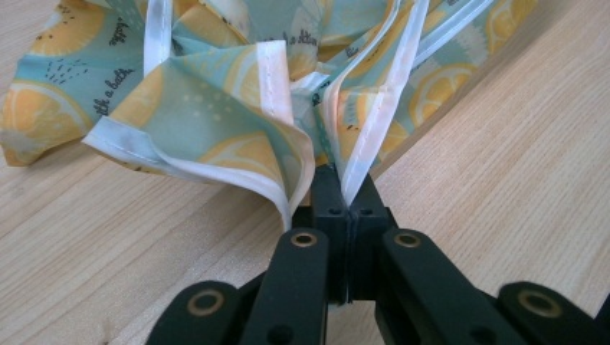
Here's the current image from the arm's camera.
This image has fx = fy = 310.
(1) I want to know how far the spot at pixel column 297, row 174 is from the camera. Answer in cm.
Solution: 9.6 centimetres
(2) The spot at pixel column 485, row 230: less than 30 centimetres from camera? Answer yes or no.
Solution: yes
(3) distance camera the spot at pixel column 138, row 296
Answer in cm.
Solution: 11.9 centimetres
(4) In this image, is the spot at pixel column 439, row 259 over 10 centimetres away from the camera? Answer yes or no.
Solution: no
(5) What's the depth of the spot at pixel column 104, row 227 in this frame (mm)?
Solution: 129 millimetres
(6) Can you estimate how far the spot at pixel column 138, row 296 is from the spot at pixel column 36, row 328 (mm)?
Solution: 37 millimetres
